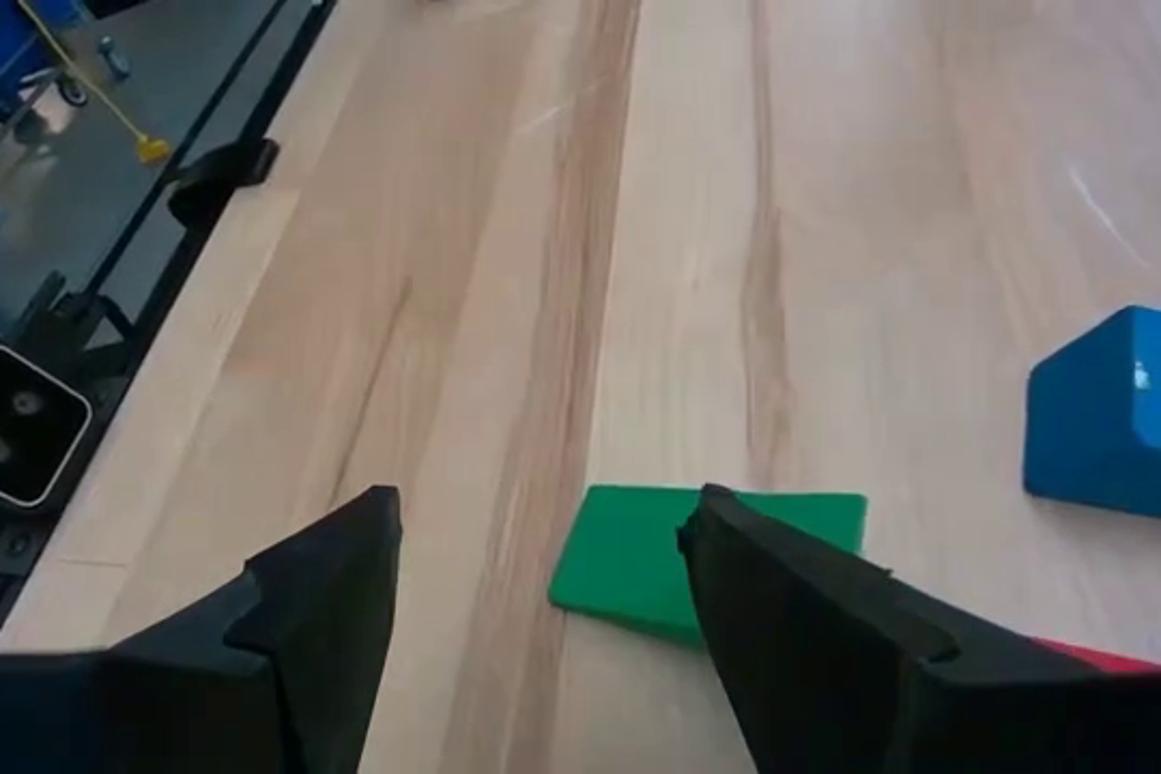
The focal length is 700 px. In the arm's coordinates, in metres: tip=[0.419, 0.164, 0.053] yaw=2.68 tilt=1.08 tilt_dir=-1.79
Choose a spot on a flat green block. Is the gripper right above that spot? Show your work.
Flat green block: at (633, 553)
Where the gripper would land: (628, 609)
Error right in the picture ≈ 0.003 m
Error up in the picture ≈ 0.012 m
Picture right, in the arm's axes = (cos(yaw), sin(yaw)) = (cos(2.68), sin(2.68)) = (-0.895, 0.445)
Picture up, in the arm's axes = (-sin(yaw), cos(yaw)) = (-0.445, -0.895)
Move = error right · picture right + error up · picture up = 0.003 · (-0.895, 0.445) + 0.012 · (-0.445, -0.895) = (-0.008, -0.009) m
Target = tip + move = (0.419, 0.164) + (-0.008, -0.009) = (0.411, 0.155) m
Distance to move = √((-0.008)² + (-0.009)²) = 0.012 m
Lined up (within 0.02 m)? 0.012 < 0.02, so yes
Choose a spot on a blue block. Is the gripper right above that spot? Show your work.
Blue block: at (1101, 409)
Where the gripper would land: (628, 609)
Error right in the picture ≈ 0.089 m
Error up in the picture ≈ 0.019 m
Picture right, in the arm's axes = (cos(yaw), sin(yaw)) = (cos(2.68), sin(2.68)) = (-0.895, 0.445)
Picture up, in the arm's axes = (-sin(yaw), cos(yaw)) = (-0.445, -0.895)
Move = error right · picture right + error up · picture up = 0.089 · (-0.895, 0.445) + 0.019 · (-0.445, -0.895) = (-0.088, 0.023) m
Target = tip + move = (0.419, 0.164) + (-0.088, 0.023) = (0.331, 0.187) m
Distance to move = √((-0.088)² + 0.023²) = 0.091 m
Lined up (within 0.02 m)? 0.091 ≥ 0.02, so no
